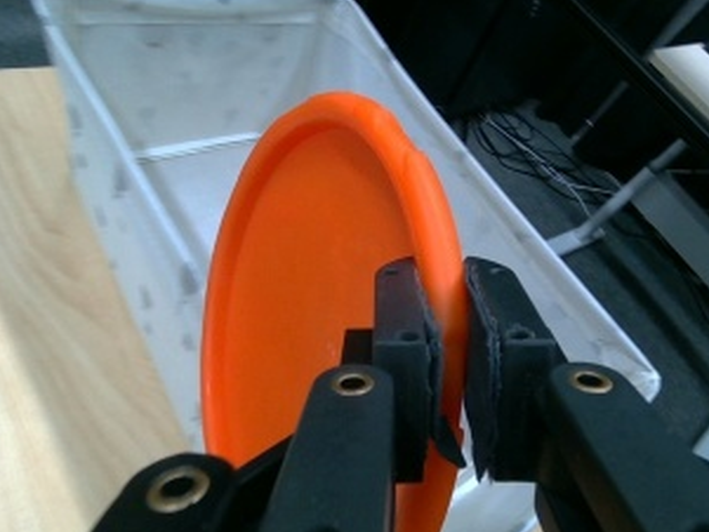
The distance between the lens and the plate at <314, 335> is 20.3 centimetres.
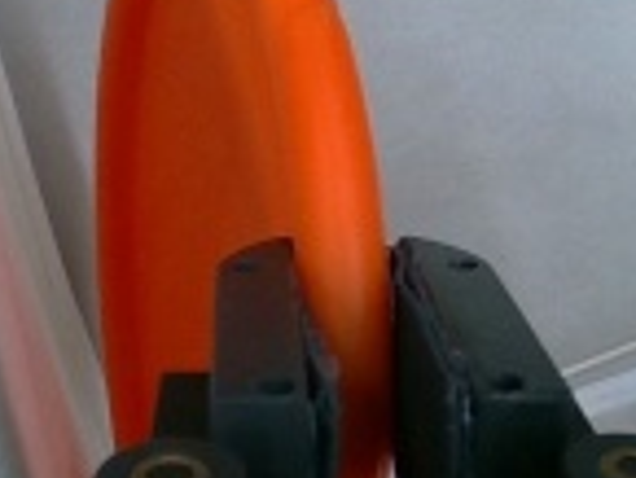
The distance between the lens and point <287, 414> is 7.7 centimetres.
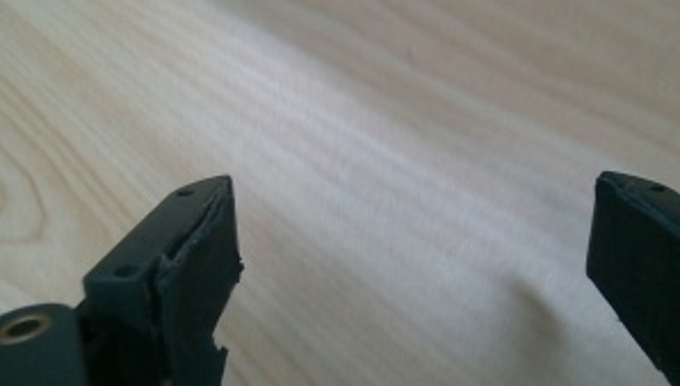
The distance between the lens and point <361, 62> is 14.8 centimetres.
